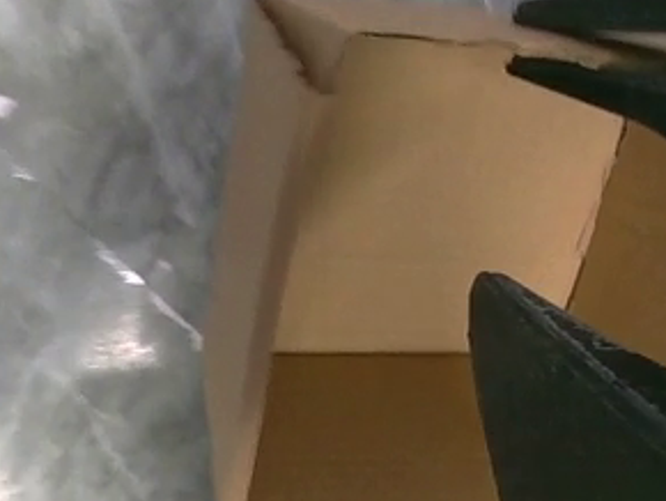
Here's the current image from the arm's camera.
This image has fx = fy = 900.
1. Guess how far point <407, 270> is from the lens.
0.253 m
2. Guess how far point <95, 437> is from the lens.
0.249 m
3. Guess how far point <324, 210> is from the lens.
0.239 m
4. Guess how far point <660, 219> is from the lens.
0.230 m
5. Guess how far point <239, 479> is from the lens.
0.193 m
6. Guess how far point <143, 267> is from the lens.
0.244 m
